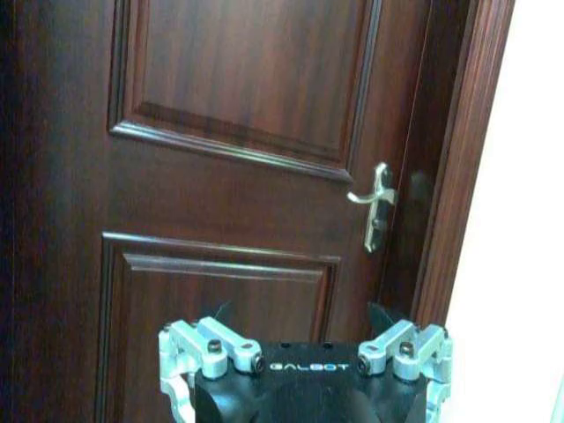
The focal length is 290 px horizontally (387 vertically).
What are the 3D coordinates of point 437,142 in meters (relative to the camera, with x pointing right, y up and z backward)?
(0.299, 0.107, -0.573)

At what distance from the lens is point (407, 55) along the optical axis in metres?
0.610

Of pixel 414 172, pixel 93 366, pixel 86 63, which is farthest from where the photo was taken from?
pixel 414 172

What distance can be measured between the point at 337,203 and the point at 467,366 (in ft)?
1.409

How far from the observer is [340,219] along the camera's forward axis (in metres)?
0.625

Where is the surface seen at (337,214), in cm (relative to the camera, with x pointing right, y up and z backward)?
(10.9, 0.0, -62.1)

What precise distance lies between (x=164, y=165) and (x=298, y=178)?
249mm

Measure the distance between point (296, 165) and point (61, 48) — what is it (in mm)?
402

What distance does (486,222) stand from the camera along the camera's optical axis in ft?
2.034

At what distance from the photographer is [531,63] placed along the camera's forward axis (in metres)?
0.587

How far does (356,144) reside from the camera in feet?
1.996

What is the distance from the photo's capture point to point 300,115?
1.849 feet

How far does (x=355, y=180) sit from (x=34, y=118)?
1.848 ft

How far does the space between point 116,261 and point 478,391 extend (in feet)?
2.703

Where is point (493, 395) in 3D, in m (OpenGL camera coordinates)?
(0.479, -0.316, -0.671)

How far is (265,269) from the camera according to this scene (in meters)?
0.590

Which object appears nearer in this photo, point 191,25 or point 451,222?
point 191,25

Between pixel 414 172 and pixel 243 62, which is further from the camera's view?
pixel 414 172

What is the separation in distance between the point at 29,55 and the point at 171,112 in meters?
0.196

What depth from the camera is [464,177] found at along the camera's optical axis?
556 mm

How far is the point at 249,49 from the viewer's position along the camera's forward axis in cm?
51.7

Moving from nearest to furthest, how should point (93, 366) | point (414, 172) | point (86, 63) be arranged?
point (86, 63) → point (93, 366) → point (414, 172)

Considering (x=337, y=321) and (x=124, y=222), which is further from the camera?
(x=337, y=321)
